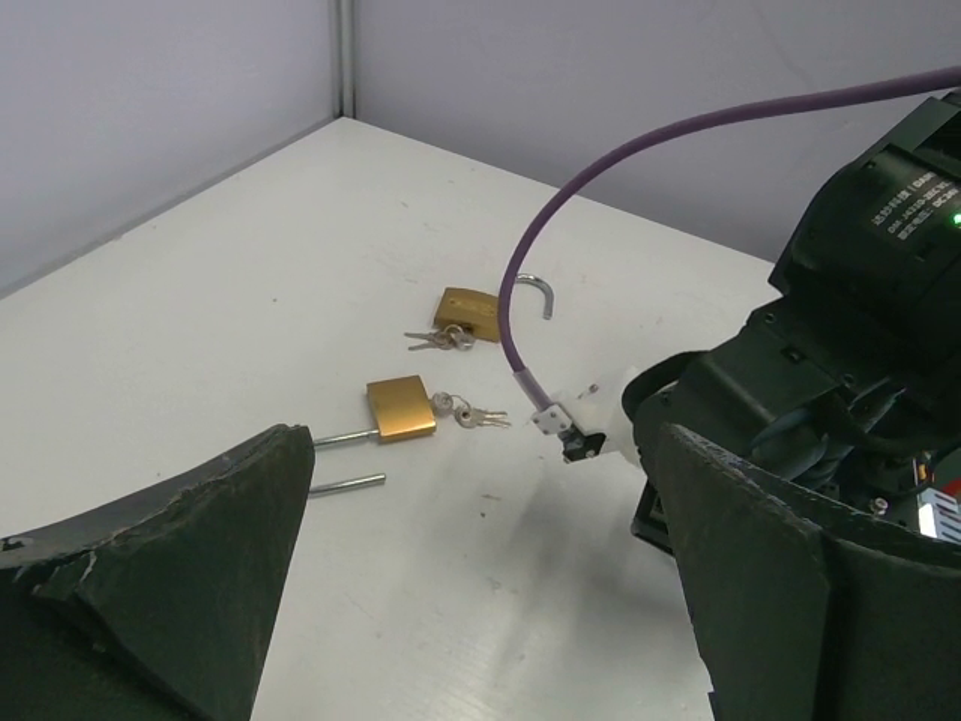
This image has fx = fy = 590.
Determine if the end effector, advanced 0.4 metres along its pointing direction, would still be short of the small key at pixel x=472, y=416.
No
Determine if the end effector, advanced 0.1 metres along its pointing direction, would still be short of the small padlock at pixel x=469, y=308.
Yes
Left/right offset of the small padlock at pixel x=469, y=308 with respect to the end effector?
Left: 0.016 metres
For the next grasp on the small key at pixel x=472, y=416, shift left or shift right?
Left
